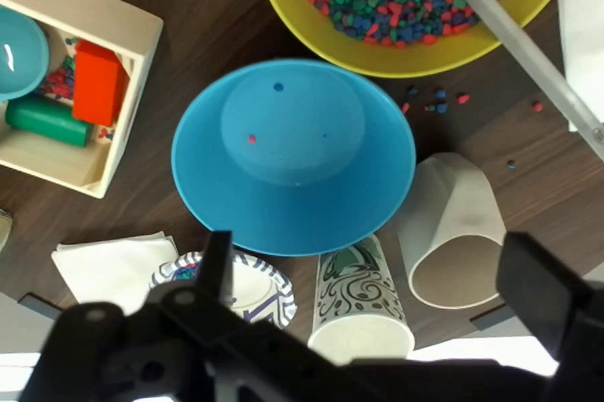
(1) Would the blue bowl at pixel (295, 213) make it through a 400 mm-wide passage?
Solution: Yes.
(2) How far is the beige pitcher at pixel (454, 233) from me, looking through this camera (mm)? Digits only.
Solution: 352
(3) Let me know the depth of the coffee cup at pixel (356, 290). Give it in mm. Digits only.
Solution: 411
